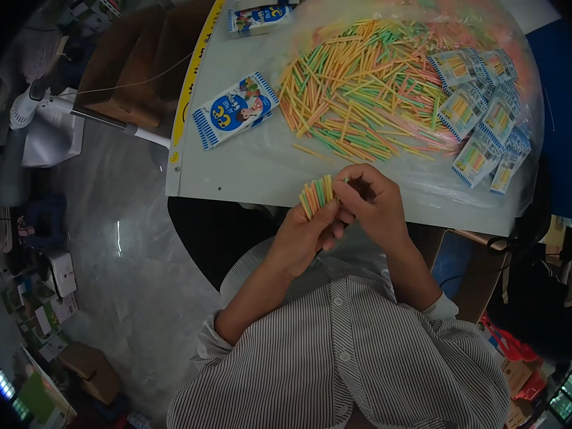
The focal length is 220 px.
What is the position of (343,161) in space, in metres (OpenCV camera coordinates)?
(0.078, -0.073, 0.288)

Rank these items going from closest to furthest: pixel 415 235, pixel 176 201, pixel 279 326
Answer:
1. pixel 279 326
2. pixel 415 235
3. pixel 176 201

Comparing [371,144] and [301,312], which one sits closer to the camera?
[301,312]

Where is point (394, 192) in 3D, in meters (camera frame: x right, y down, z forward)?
(0.114, -0.024, 0.210)

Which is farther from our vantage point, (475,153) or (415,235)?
(415,235)

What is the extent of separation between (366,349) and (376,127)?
11.46 inches

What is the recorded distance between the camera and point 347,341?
21.6 cm

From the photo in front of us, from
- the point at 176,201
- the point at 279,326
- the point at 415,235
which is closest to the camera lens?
the point at 279,326

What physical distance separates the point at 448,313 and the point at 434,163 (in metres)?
0.239

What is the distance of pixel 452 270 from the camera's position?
59.5cm

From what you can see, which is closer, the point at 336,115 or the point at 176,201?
the point at 336,115

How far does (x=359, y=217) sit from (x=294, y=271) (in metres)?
0.097

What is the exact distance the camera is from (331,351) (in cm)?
20.8

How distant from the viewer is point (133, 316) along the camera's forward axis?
105.3 centimetres

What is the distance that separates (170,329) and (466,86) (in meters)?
1.606

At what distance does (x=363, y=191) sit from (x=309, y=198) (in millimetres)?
70

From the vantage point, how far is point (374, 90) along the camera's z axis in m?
0.269

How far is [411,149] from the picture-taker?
0.281 metres

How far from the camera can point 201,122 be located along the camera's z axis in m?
0.279

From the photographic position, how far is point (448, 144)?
0.913ft

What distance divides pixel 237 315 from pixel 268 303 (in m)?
0.049

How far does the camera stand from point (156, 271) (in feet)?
3.304

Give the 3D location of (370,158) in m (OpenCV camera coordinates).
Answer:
(0.117, -0.079, 0.286)
